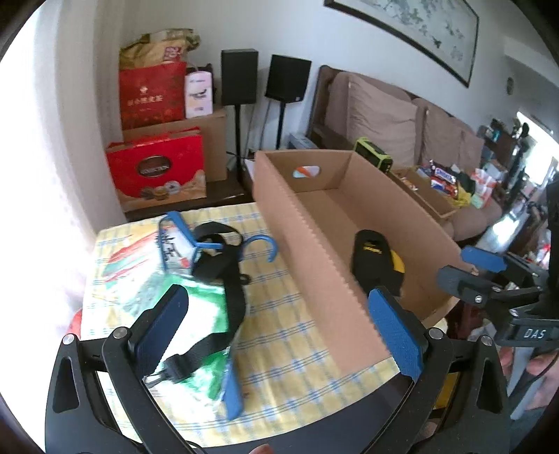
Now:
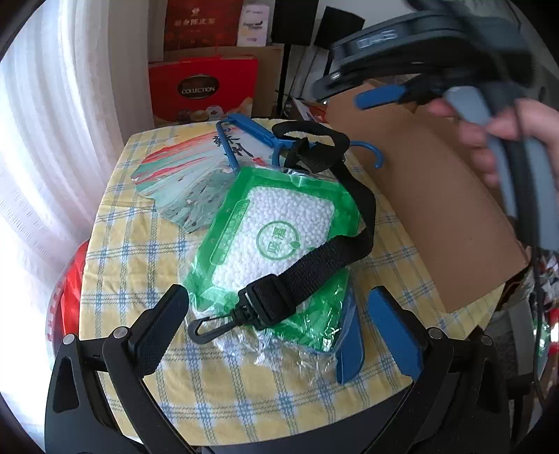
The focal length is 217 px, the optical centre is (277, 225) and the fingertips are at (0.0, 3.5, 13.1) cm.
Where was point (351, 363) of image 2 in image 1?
[232, 409]
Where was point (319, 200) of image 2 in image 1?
[209, 303]
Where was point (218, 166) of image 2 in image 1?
[156, 268]
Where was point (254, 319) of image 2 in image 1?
[171, 377]
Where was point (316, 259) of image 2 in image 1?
[200, 347]
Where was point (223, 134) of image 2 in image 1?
[161, 236]
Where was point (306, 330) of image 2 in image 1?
[199, 386]
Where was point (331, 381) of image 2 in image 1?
[224, 417]
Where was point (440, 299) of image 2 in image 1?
[334, 364]
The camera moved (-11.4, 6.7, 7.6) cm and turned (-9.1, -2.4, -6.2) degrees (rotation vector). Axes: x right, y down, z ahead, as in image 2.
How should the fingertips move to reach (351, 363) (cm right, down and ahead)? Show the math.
In image 1: (232, 409)
Lens distortion: too large to triangulate
Estimated depth: about 12.4 cm
Right of the camera: about 5.3 cm
Down from the camera: about 9.7 cm
Offset = (right, down, depth) - fingertips = (5.3, 9.7, 12.4) - (0.0, 3.5, 13.1) = (5.3, 6.2, -0.7) cm
If I closed now, would that point be between the fingertips? no
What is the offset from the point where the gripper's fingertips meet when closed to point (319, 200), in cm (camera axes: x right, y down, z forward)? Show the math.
In image 1: (209, 303)
Lens distortion: too large to triangulate
Estimated depth: about 17.9 cm
Right of the camera = (x - centre x) * depth / focal length = (319 - 277) * 17.9 / 217 = 3.5 cm
Down from the camera = (y - centre y) * depth / focal length = (200 - 225) * 17.9 / 217 = -2.1 cm
Offset = (right, down, depth) - fingertips = (3.5, -2.1, 17.9) - (0.0, 3.5, 13.1) = (3.5, -5.6, 4.8) cm
If I closed now, would that point be between the fingertips? no
